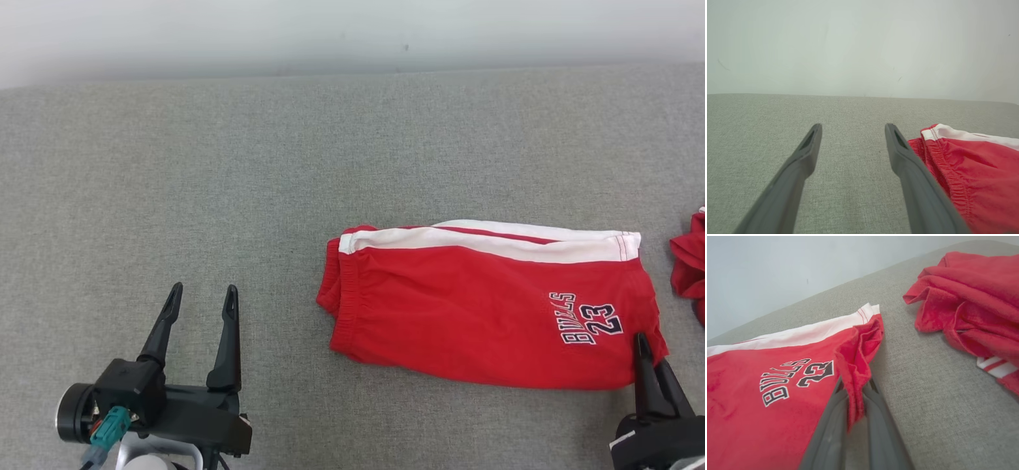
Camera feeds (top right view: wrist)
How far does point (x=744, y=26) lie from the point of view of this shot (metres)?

0.388 metres.

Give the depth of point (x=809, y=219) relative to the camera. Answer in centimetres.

Roughly 14.7 centimetres.

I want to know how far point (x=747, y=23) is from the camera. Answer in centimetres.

Point (x=747, y=23) sits about 38.6 centimetres away.

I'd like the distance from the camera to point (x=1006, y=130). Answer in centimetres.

I'd say 34.0 centimetres.

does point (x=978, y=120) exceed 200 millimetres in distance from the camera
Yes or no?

yes

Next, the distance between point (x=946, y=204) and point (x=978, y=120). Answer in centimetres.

That's roughly 36.9 centimetres.

